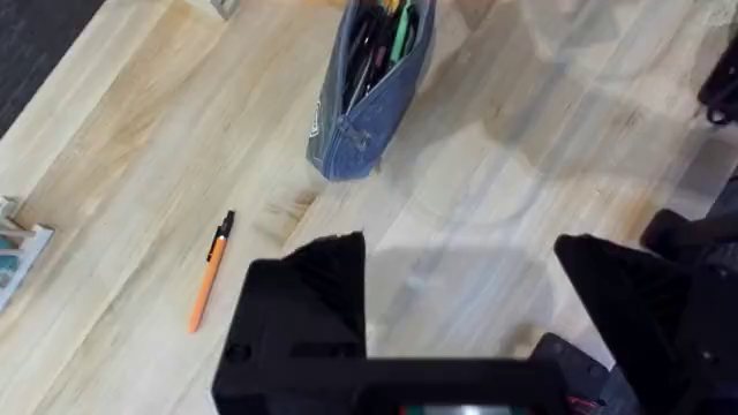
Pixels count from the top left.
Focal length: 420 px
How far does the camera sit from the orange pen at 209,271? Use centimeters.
48.4 centimeters.
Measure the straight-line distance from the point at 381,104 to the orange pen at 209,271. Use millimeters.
271 millimeters.
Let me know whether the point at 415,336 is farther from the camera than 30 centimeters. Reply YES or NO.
YES.
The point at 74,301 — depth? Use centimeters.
50.6 centimeters.
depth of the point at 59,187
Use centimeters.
53.2 centimeters.
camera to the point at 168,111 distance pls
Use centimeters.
53.0 centimeters.
